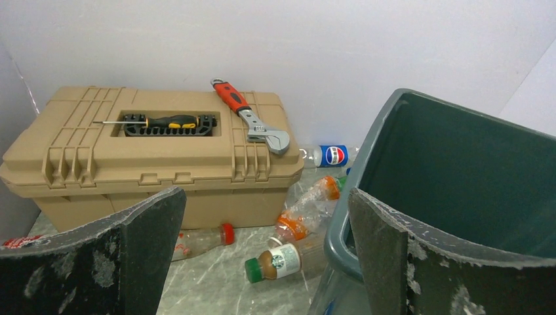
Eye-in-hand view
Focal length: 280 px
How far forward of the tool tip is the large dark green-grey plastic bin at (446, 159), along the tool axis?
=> 7.1 inches
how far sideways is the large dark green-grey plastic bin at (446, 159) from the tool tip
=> right: 9.9 inches
